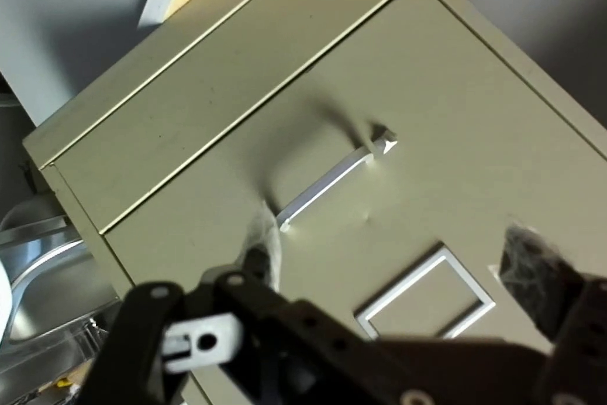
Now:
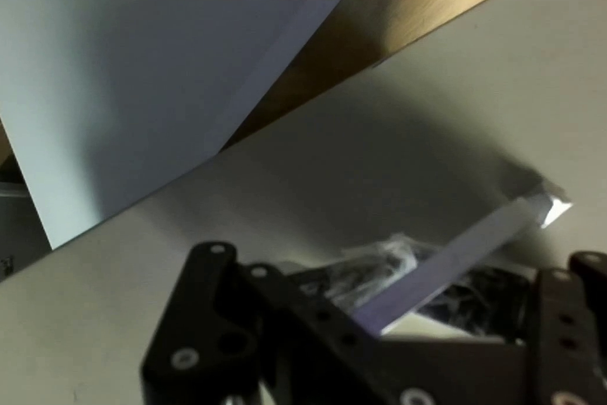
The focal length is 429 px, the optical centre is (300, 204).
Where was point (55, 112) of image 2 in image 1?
out of view
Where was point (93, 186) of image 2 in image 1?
[53, 70]
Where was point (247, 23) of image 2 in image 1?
out of view
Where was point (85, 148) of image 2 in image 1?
[36, 30]
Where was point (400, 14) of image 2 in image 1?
out of view
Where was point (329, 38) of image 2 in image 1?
out of view
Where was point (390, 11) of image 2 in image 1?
out of view
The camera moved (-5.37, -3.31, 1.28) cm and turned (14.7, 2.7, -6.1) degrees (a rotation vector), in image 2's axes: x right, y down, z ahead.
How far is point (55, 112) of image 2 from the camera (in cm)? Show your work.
Same point in image 1: out of view, so can't triangulate
Depth by eye ≈ 48.2 cm
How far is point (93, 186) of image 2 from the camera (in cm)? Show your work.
Same point in image 1: (53, 70)
Lens distortion: small
Corrected for the turn = (53, 70) rotated by (-14.7, -2.7, 6.1) degrees = (49, 157)
Parallax in x = 49 - 93 = -44 px
Pixels from centre = 49 - 300 = -251 px
Depth = (focal length · move right - pixels from centre · move ahead) / parallax = (429 · (-5.37) - (-251) · 1.28) / (-44) = (-2303.73 - (-321.28)) / (-44) = -1982.45 / (-44) = 45.1 cm
